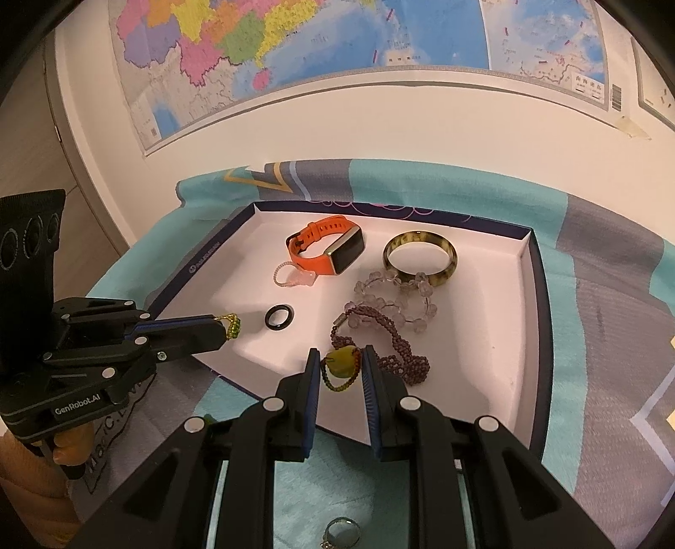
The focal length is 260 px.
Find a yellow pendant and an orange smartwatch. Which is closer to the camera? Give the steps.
Yellow pendant: at (341, 361), depth ~ 12.1 cm
Orange smartwatch: at (341, 254), depth ~ 20.4 cm
Depths: 12.1 < 20.4
Closer: yellow pendant
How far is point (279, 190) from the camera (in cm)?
36.0
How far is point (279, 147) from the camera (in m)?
0.325
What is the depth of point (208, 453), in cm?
6.0
